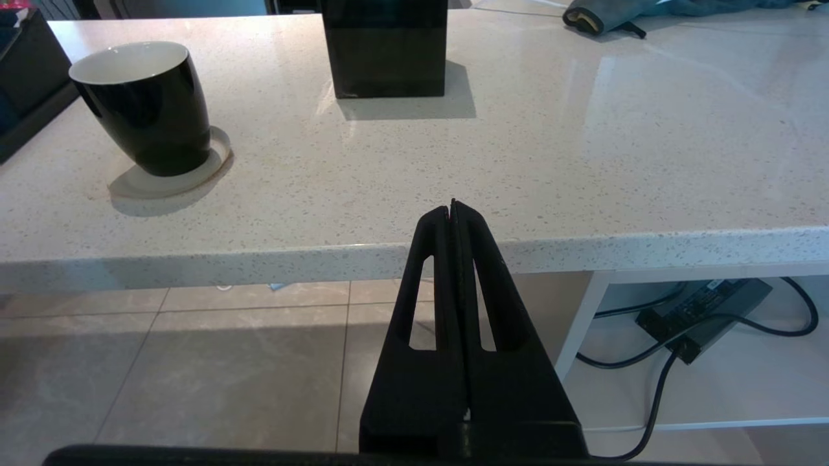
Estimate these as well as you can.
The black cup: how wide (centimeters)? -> Around 8.4cm
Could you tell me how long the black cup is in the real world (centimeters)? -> Around 11.8cm
